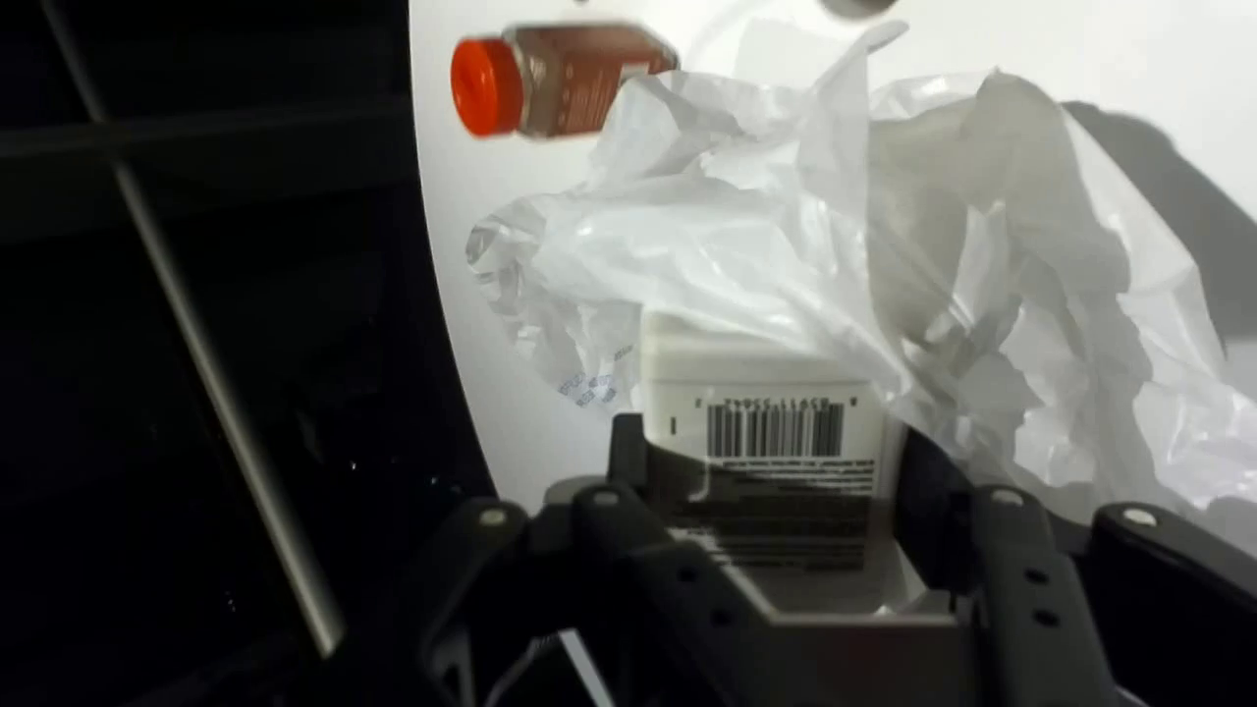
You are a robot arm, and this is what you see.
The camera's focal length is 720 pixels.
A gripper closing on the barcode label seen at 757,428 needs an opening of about 0.011 m.
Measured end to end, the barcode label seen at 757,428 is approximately 0.026 m.
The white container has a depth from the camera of 0.147 m.
